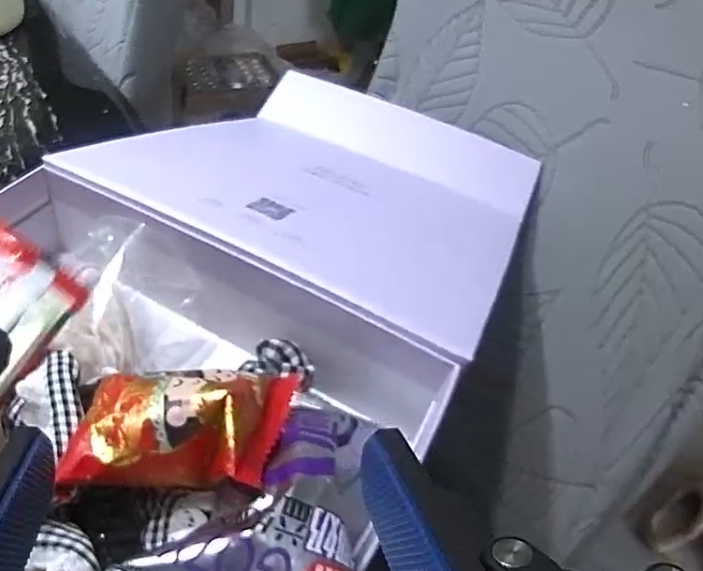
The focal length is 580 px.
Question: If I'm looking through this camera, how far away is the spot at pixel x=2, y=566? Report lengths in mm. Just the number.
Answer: 71

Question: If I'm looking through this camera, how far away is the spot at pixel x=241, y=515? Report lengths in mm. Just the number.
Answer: 137

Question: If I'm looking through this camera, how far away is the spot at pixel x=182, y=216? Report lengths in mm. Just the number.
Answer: 238

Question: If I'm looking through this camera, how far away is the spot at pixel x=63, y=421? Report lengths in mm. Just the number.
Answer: 157

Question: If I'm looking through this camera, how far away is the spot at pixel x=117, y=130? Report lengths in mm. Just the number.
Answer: 394

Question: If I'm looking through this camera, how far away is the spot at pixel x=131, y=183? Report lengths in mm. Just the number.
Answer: 255

